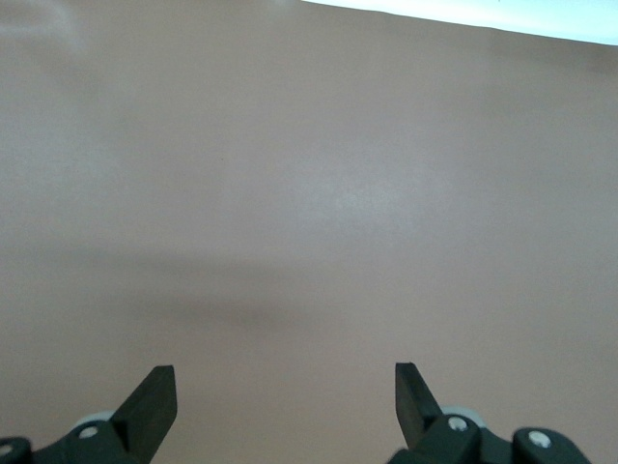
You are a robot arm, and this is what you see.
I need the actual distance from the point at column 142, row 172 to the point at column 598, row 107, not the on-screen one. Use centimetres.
Roughly 79.8 cm in a straight line.
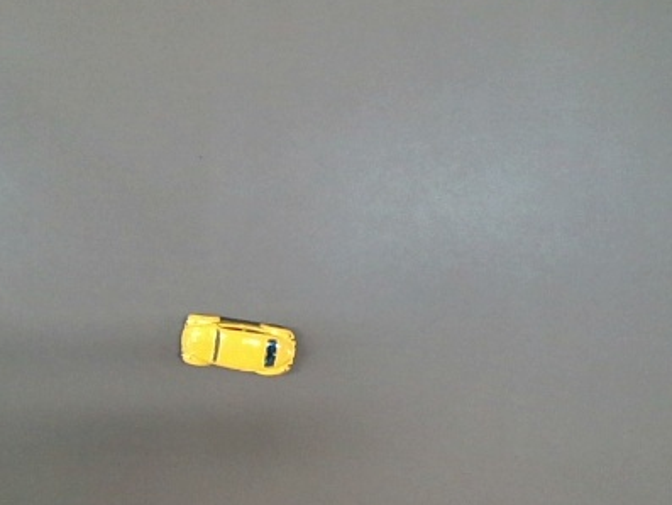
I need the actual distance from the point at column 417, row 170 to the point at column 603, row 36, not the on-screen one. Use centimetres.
Roughly 20.6 cm in a straight line.
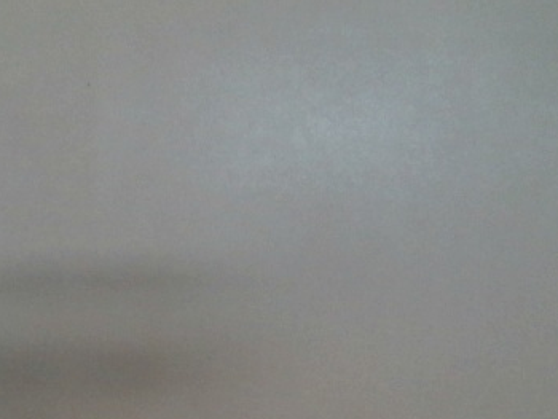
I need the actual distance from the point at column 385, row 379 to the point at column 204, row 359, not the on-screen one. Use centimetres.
Roughly 18.6 cm in a straight line.
